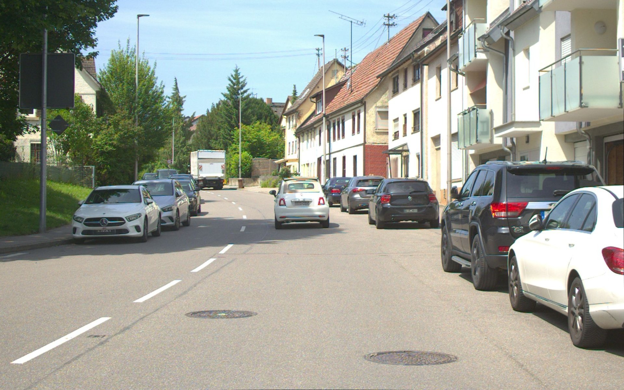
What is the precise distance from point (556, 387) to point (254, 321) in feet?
14.7

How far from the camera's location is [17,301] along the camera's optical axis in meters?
14.0

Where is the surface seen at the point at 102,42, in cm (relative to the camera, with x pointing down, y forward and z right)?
(-551, 4146, -774)

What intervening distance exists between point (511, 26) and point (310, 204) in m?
7.91

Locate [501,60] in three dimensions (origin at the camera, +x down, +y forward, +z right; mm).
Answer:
(-4214, 36099, 6223)

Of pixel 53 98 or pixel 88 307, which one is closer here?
pixel 88 307

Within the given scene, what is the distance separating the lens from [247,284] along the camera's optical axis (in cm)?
1644

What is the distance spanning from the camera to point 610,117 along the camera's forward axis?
81.8ft

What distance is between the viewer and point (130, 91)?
193 feet

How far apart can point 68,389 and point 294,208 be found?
942 inches

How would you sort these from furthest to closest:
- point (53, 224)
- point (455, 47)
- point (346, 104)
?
point (346, 104), point (455, 47), point (53, 224)

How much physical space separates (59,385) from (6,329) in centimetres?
332

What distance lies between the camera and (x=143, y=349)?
10.1m

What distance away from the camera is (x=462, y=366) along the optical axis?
924 cm

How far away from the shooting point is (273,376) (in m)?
8.72

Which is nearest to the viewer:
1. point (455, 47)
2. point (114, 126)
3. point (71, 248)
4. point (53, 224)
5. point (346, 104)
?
point (71, 248)

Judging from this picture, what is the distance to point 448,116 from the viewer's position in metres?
47.3

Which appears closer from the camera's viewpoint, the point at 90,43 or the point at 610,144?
the point at 610,144

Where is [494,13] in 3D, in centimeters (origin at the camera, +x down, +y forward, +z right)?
(-623, 3943, 655)

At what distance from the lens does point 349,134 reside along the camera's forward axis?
68115 mm

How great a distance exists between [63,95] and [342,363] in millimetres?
22411

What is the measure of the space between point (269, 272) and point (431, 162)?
33.3m

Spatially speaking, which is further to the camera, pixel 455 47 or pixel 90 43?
pixel 455 47
